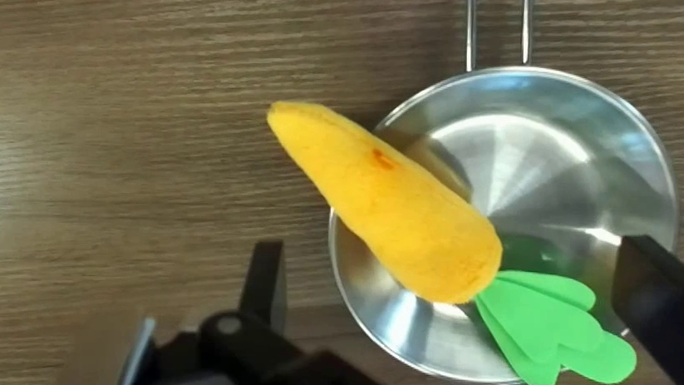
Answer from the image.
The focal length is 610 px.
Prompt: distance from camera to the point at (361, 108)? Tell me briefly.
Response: Estimated at 25.9 centimeters.

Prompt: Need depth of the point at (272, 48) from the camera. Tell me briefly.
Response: 25.1 centimeters or so.

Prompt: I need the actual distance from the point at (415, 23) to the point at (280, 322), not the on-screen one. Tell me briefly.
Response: Roughly 15.2 centimeters.

